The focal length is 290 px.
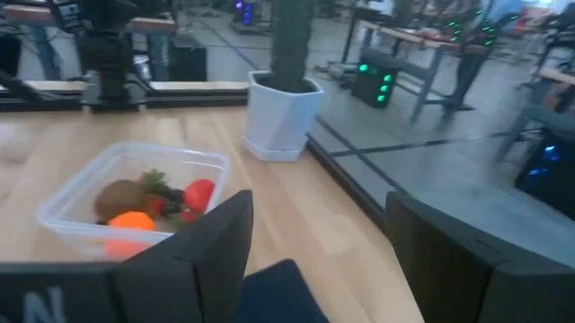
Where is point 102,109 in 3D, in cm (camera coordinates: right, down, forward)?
(-39.6, -10.8, 62.3)

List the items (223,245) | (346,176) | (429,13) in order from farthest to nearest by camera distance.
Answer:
(429,13)
(346,176)
(223,245)

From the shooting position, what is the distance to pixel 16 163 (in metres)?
0.457

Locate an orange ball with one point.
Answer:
(132, 221)

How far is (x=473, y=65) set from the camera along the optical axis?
2.729m

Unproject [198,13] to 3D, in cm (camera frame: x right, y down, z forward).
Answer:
(-120.5, -199.0, 394.1)

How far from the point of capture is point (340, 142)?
7.352 feet

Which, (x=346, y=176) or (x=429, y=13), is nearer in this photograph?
(x=346, y=176)

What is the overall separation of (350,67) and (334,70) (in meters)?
0.195

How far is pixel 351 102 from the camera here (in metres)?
3.012

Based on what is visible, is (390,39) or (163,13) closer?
(163,13)

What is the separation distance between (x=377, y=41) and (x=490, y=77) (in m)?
2.286

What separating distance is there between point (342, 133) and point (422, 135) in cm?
74.7

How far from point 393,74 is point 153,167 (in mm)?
2673

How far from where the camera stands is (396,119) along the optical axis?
2.771 metres

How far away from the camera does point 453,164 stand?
7.183ft

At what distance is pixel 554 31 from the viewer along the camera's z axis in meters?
3.349

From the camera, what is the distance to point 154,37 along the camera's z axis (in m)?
1.574
